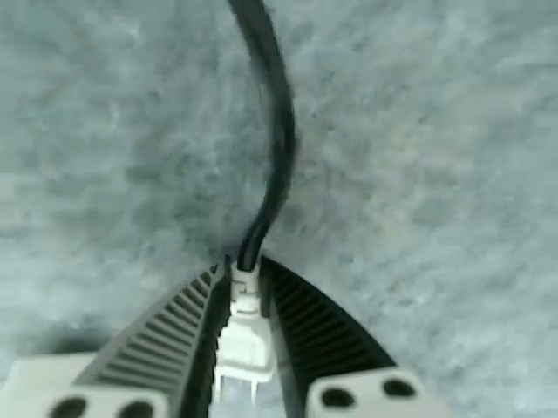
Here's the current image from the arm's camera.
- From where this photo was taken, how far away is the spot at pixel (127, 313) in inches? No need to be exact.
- 5 inches.
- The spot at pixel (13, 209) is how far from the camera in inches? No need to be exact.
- 4 inches.
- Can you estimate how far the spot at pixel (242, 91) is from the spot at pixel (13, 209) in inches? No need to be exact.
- 3 inches.
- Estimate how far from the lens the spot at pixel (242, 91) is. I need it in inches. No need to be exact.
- 4 inches.
